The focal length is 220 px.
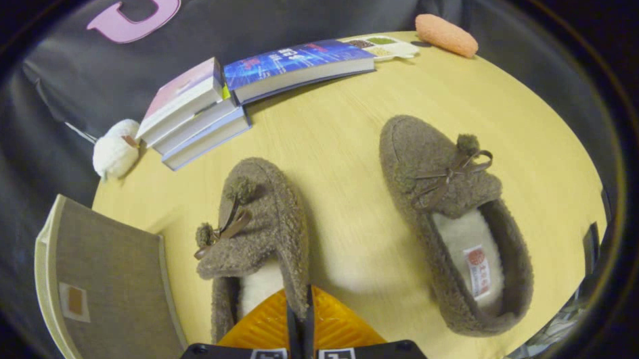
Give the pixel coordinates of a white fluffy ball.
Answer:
(114,151)

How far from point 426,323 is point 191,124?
1.422ft

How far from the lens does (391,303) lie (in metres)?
0.17

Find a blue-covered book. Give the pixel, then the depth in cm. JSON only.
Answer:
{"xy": [297, 66], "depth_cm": 33.1}

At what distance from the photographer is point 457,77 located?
34.4cm

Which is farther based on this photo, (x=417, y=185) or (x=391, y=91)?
(x=391, y=91)

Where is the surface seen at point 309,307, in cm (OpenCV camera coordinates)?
(-0.4, 8.0, 10.2)

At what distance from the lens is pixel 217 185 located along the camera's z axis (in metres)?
0.29

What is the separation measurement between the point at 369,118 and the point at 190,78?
0.37 meters

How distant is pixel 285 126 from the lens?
328 mm

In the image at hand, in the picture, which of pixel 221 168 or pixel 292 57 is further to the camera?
pixel 292 57

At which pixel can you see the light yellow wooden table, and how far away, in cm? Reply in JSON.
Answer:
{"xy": [338, 144], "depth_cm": 28.6}

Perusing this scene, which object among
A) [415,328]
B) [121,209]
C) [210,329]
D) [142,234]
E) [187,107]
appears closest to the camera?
[415,328]

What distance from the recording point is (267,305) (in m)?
0.10

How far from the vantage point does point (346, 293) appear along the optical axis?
0.597ft

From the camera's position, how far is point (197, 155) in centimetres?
34.1

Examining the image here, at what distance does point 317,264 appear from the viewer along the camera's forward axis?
204mm

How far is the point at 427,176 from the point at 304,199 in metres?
0.14

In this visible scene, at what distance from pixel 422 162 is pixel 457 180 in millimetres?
36

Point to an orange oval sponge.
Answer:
(446, 34)

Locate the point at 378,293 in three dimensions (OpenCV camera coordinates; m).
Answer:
(0.058, 0.119, 0.175)
